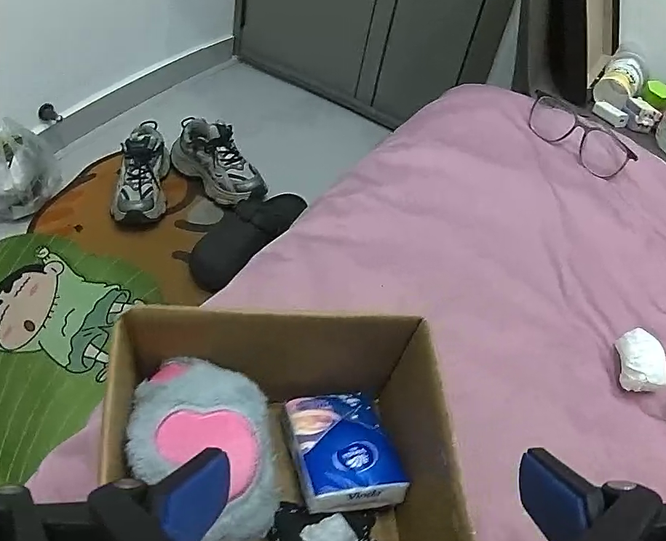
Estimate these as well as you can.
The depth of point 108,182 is 1.141m.
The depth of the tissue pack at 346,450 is 0.277m.
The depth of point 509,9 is 1.062m.
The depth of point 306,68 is 1.496m.
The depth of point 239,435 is 0.230m.
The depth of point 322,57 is 1.444m.
